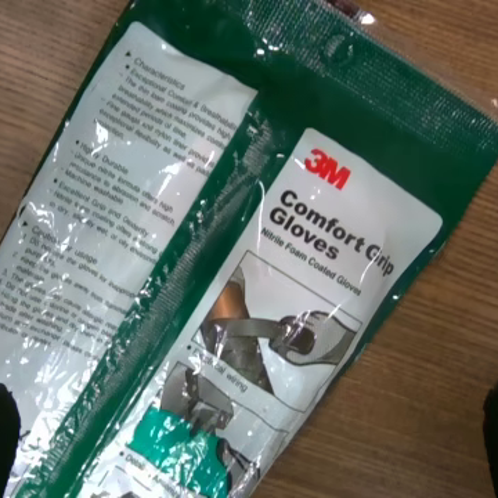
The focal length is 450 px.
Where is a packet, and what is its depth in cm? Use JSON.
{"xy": [264, 168], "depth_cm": 15.4}
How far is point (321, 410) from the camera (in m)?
0.179
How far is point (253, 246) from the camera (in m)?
0.156
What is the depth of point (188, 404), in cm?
16.1
